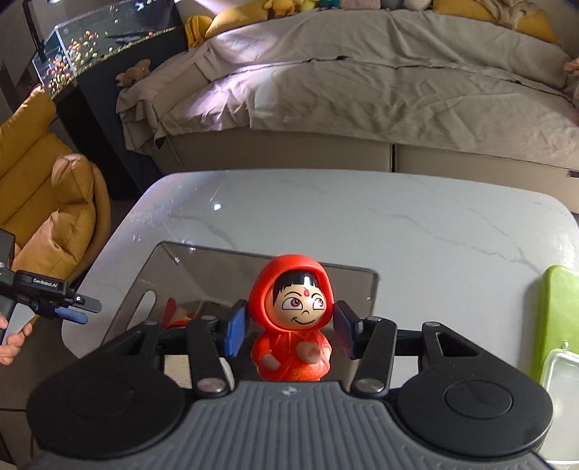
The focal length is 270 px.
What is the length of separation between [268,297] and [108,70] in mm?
1570

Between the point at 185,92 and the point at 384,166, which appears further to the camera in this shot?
the point at 185,92

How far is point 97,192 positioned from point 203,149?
582 millimetres

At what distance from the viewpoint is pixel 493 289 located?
33.7cm

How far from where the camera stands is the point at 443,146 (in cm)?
79.1

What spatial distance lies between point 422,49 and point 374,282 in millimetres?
1384

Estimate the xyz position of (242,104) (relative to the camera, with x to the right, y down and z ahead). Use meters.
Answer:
(-0.188, -0.559, 0.963)

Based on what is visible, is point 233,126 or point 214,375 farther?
point 233,126

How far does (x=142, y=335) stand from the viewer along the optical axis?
0.08m

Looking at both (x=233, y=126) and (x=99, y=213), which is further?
(x=233, y=126)

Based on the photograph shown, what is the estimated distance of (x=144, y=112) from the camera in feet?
3.49

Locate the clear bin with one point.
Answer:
[173,260]

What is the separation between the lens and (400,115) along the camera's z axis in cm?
78.1

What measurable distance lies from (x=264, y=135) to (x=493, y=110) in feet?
2.89

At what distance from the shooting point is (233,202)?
23.78 inches

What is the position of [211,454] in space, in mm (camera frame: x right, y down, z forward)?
(-14, 38, 36)

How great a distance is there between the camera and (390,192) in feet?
1.70

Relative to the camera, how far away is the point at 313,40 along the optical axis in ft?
3.69
